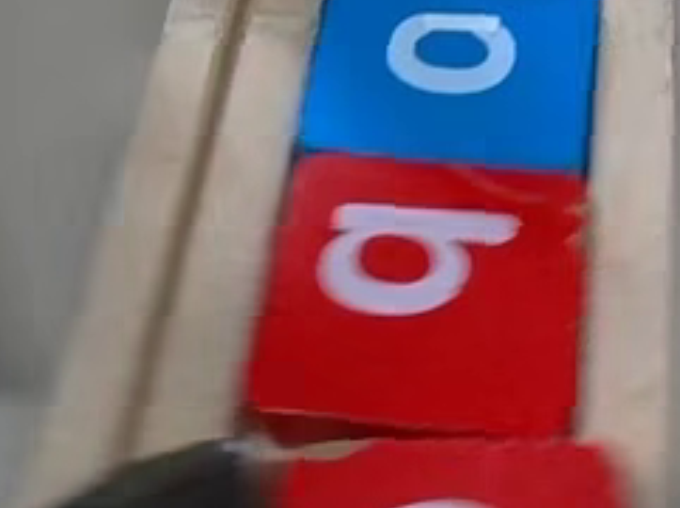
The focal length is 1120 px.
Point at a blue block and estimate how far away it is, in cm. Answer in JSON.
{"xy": [458, 57], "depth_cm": 12.4}
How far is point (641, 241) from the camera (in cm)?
11.9
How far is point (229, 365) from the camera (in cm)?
11.2
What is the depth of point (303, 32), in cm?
13.4
